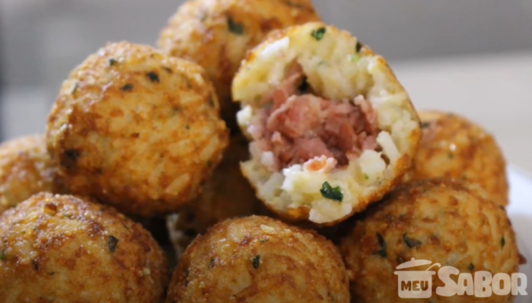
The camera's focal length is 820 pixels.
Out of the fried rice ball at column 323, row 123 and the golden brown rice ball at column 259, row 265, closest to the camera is the golden brown rice ball.
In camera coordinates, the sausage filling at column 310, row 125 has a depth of 0.21 meters.
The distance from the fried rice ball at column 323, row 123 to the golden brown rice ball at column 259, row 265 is 0.05 meters.
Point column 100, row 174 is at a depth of 0.20 meters.
